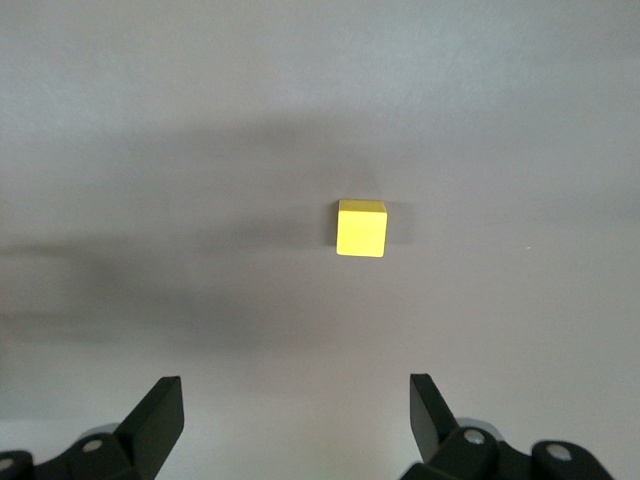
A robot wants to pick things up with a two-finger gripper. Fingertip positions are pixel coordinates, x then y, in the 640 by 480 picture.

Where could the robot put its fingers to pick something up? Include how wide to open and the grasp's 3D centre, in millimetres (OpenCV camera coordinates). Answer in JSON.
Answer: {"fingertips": [[328, 223], [393, 225]], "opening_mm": 70, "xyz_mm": [42, -18, 425]}

